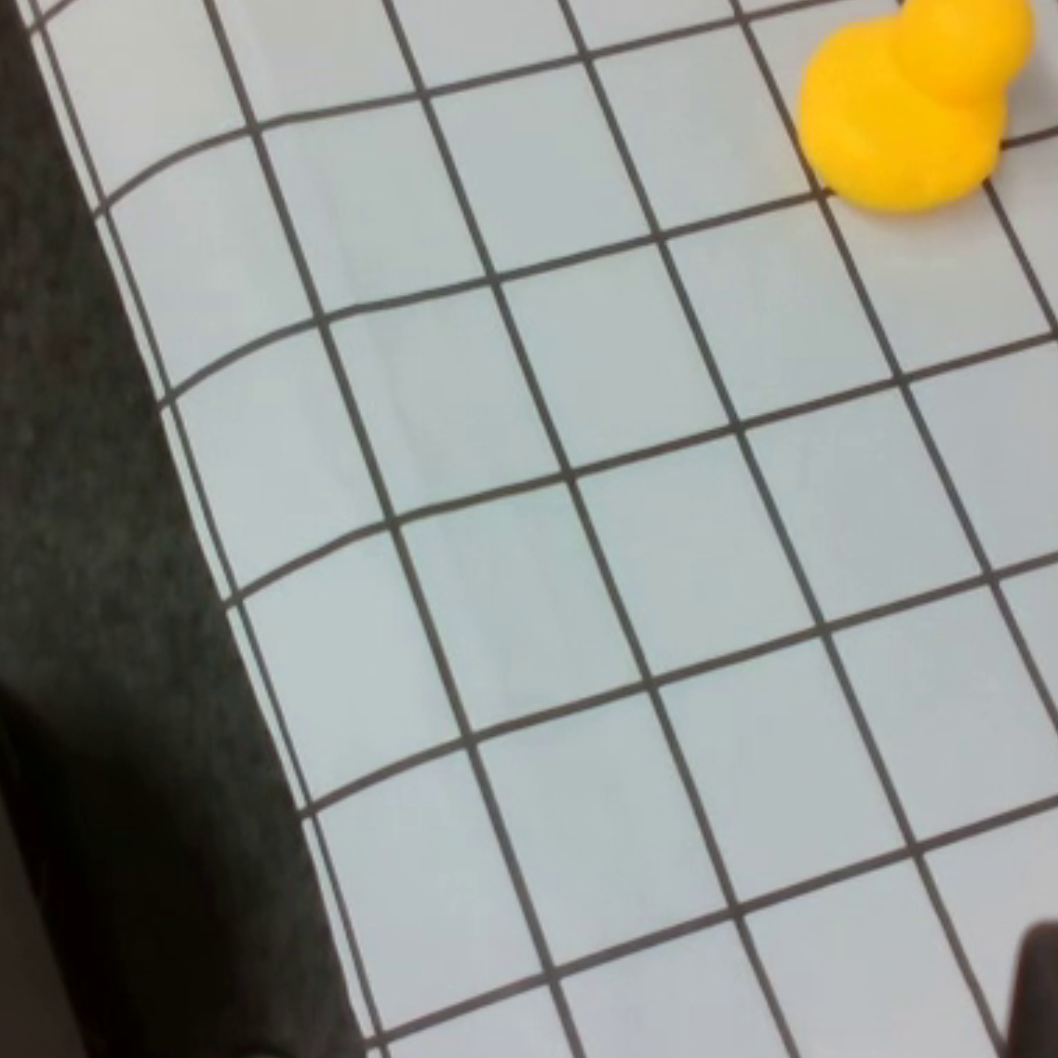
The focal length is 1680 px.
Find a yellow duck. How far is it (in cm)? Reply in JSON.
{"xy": [919, 90], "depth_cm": 37.6}
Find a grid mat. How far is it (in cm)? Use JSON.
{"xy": [693, 590], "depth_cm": 36.2}
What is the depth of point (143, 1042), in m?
1.121
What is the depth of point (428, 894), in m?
0.338
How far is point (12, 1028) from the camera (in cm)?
95.4
